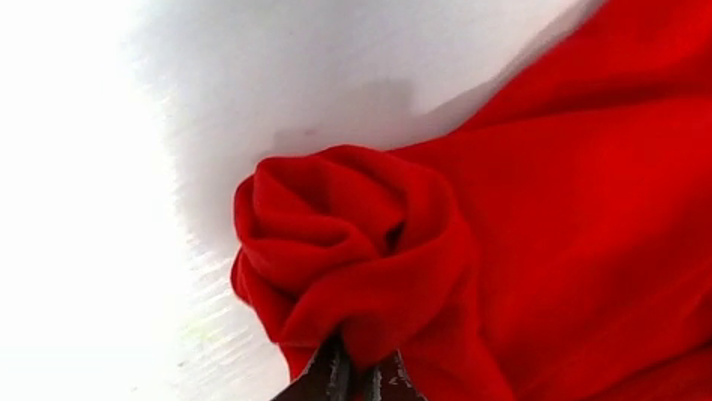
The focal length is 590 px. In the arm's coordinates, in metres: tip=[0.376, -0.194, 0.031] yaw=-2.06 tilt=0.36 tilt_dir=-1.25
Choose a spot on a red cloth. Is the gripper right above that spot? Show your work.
Red cloth: pixel (618, 271)
Going straight down, the gripper lands at: (351, 297)
Gap right in the image ≈ 0.077 m
Gap up in the image ≈ 0.002 m
Image right, in the arm's axes = (cos(yaw), sin(yaw)) = (cos(-2.06), sin(-2.06)) = (-0.470, -0.883)
Image up, in the arm's axes = (-sin(yaw), cos(yaw)) = (0.883, -0.470)
Move = gap right × image right + gap up × image up = 0.077 × (-0.470, -0.883) + 0.002 × (0.883, -0.470) = (-0.034, -0.069) m
Goal = tip + move = (0.376, -0.194) + (-0.034, -0.069) = (0.342, -0.263) m
Distance to move = √((-0.034)² + (-0.069)²) = 0.077 m
Lined up (within 0.02 m)? 0.077 ≥ 0.02, so no
